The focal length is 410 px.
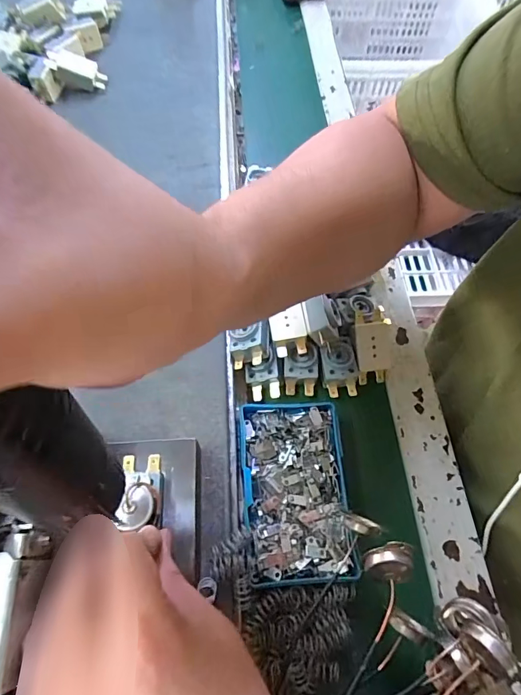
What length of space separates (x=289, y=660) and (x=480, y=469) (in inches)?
7.15

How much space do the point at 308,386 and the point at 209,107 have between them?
31.9 centimetres

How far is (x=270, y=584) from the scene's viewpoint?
0.798 feet

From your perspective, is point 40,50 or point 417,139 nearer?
point 417,139

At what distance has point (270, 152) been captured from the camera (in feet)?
2.719

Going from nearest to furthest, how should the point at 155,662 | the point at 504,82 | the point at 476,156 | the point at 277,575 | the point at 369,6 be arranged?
the point at 155,662 < the point at 504,82 < the point at 476,156 < the point at 277,575 < the point at 369,6

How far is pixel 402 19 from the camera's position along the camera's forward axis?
1067 mm

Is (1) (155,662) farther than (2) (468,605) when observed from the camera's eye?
No

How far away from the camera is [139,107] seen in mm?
428

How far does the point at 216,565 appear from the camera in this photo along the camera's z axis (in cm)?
23.4

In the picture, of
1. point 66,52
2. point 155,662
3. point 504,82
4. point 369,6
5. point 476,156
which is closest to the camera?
point 155,662

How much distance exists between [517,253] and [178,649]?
295 millimetres

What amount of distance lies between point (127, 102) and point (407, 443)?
17.05 inches

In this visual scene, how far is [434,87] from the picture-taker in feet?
0.741

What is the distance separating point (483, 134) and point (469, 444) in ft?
0.698

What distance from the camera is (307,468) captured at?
0.286m

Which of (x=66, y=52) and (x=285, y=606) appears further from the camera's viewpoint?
(x=66, y=52)

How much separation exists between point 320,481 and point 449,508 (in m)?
0.095

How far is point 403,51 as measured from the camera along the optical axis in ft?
3.712

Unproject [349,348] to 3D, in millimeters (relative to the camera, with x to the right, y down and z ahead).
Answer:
(71, 1, 325)

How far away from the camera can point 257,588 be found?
24.3cm

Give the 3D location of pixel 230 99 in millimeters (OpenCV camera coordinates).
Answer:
(-37, -304, 503)

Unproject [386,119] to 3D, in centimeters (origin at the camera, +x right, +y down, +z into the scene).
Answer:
(7.6, -13.7, 24.7)
